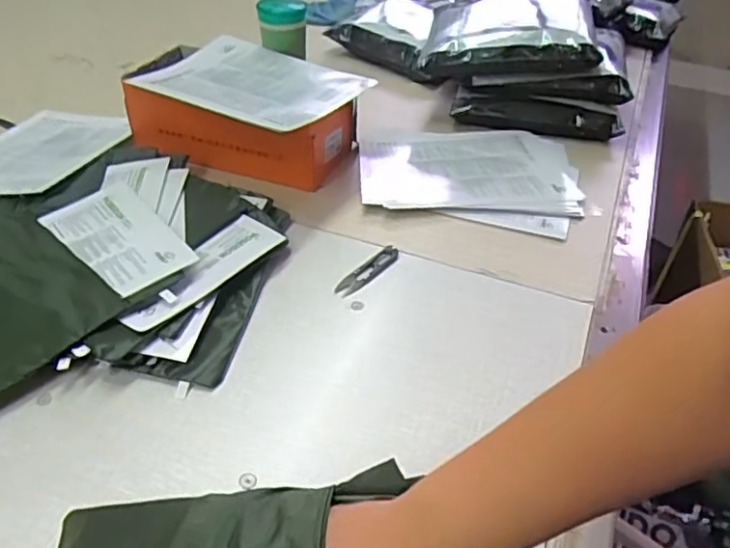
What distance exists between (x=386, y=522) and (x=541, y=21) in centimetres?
97.5

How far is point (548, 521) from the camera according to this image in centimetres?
32.4

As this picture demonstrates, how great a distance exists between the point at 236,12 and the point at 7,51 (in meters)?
0.48

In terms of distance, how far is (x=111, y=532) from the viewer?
424mm

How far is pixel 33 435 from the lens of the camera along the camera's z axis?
54.7 centimetres

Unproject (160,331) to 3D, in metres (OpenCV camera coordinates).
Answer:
(-0.204, 0.057, 0.618)

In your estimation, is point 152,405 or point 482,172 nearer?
point 152,405

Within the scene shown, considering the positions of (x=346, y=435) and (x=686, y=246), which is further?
(x=686, y=246)

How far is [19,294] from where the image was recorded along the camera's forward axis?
64.1 centimetres

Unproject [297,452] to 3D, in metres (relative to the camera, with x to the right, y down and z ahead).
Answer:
(-0.060, 0.159, 0.550)

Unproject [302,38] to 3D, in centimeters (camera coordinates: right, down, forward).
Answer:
(-9.4, -35.6, 93.1)

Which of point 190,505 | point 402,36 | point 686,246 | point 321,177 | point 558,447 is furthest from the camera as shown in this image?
point 686,246

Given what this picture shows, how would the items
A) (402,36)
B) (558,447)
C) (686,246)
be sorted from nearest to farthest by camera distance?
(558,447)
(402,36)
(686,246)

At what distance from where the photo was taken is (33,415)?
56.3cm

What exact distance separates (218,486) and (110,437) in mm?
111

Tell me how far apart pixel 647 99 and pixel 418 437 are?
3.672 ft

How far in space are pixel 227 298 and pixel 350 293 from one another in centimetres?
13.8

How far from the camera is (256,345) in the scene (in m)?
0.64

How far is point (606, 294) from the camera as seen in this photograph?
2.436 feet

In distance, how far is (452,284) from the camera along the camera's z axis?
738mm

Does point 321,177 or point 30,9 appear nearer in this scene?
point 321,177

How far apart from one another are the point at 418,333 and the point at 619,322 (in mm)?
236

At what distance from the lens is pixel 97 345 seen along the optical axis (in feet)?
1.95
